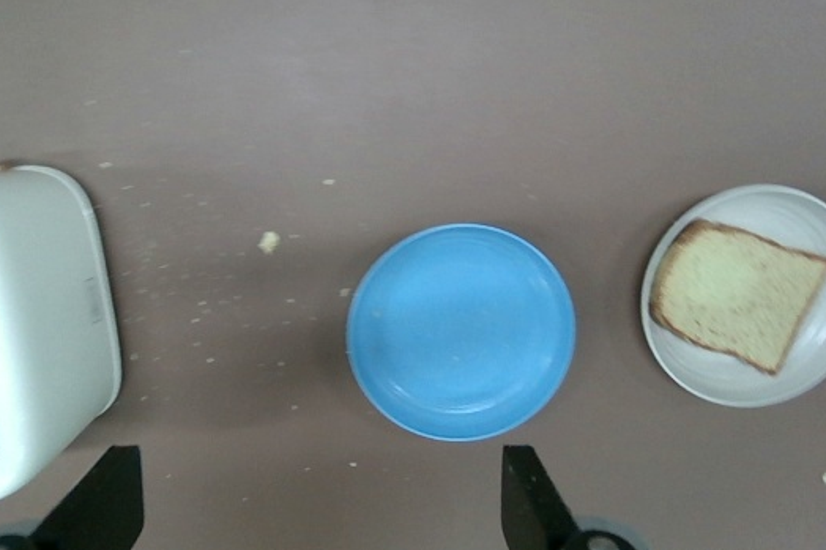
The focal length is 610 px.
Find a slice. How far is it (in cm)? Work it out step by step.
Position in the image: (735, 293)
Edge pixels: (711, 349), (758, 235)
Size in the image = √((758 − 711)² + (349 − 235)²) = 123 px
Actual size ≈ 10.7 cm
Depth = focal length × actual size ÷ size in the image = 610 × 10.7 ÷ 123 = 53.1 cm
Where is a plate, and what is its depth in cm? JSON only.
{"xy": [803, 371], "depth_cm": 54.6}
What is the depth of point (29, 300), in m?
0.41
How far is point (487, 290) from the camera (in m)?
0.55
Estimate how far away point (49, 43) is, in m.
0.52
